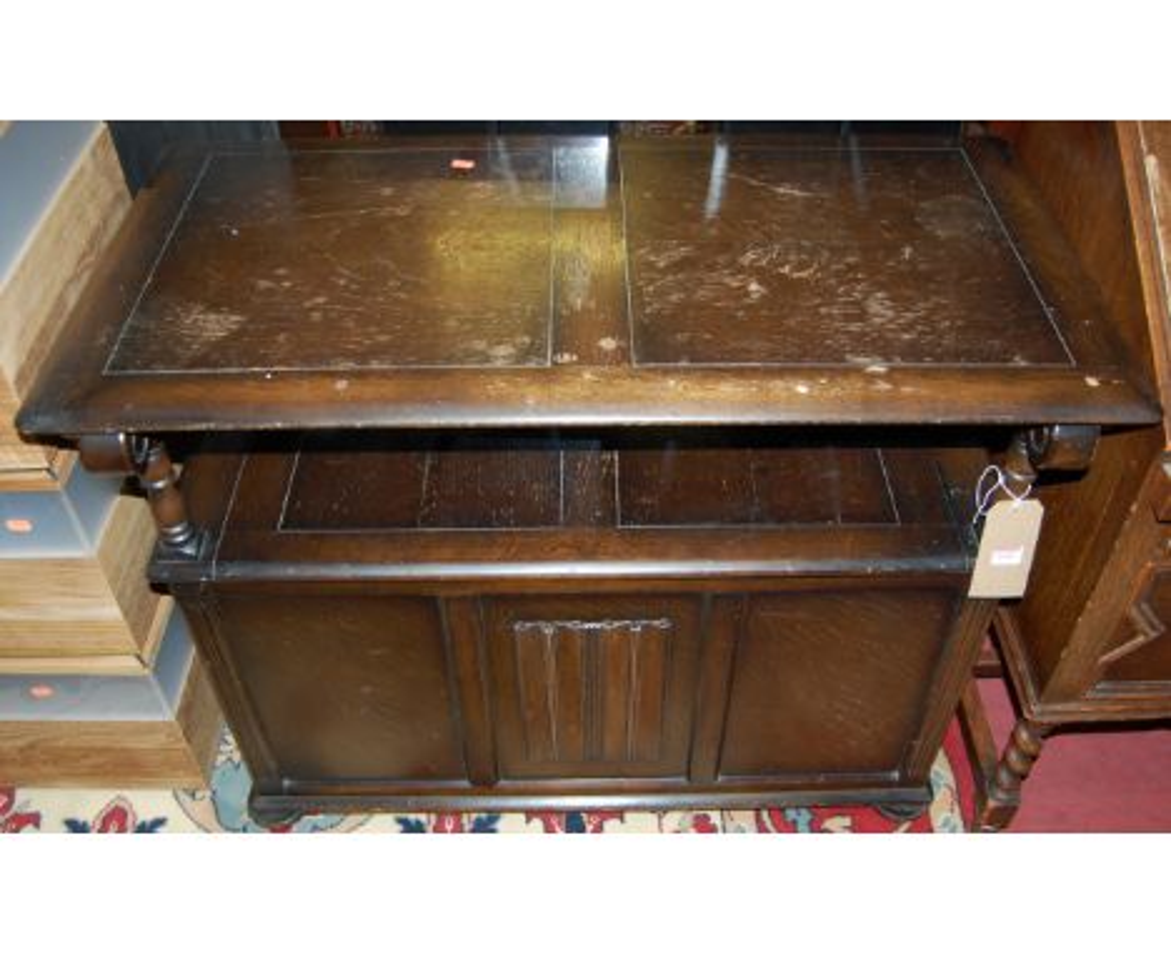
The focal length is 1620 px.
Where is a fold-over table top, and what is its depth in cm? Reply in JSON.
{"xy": [584, 289], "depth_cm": 163.5}
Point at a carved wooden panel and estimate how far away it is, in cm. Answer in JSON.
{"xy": [594, 684], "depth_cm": 183.5}
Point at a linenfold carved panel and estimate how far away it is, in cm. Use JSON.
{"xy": [591, 689], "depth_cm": 184.0}
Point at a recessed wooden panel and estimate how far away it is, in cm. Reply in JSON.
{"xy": [824, 259], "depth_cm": 166.2}
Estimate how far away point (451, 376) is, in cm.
154.3
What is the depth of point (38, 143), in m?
1.68
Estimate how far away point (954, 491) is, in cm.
176.6
